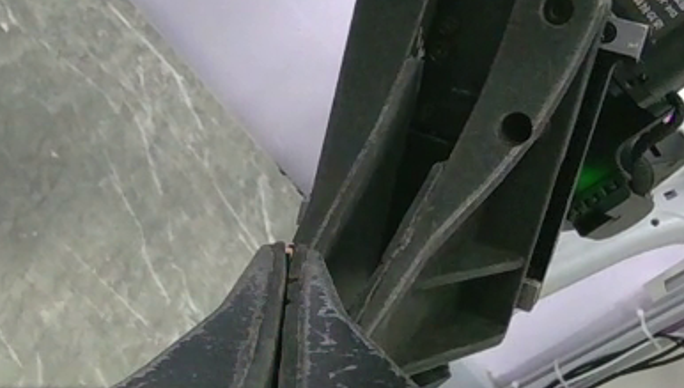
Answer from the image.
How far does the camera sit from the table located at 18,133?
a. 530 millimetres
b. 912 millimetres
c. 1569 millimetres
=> a
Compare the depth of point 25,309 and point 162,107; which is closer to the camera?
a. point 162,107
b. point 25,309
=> b
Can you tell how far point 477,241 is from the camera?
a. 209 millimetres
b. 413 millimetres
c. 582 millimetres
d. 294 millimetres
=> a
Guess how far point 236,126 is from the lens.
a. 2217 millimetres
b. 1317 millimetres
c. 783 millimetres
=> c
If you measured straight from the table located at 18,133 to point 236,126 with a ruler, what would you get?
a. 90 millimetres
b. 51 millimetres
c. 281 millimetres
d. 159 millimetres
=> c
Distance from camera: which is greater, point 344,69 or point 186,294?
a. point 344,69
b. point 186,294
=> b
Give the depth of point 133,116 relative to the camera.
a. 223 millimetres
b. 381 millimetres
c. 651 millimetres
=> c
